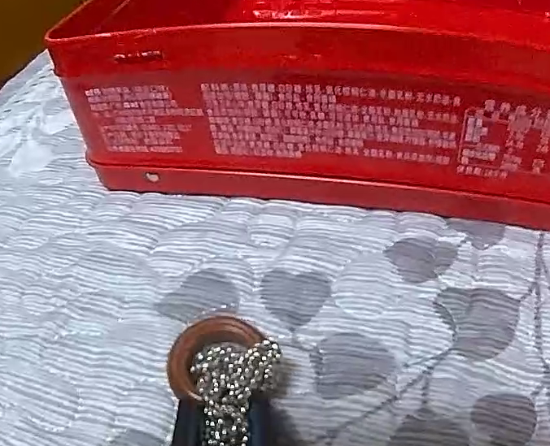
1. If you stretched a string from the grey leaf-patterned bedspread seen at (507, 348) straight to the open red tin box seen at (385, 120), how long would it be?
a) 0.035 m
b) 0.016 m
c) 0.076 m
c
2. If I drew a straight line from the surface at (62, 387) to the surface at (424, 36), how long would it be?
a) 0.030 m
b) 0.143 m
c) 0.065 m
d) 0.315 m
b
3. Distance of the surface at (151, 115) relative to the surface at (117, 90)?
0.015 m
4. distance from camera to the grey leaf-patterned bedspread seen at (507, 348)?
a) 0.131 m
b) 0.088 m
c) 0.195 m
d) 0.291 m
a
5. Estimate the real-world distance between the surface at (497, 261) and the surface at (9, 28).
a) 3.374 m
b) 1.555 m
b
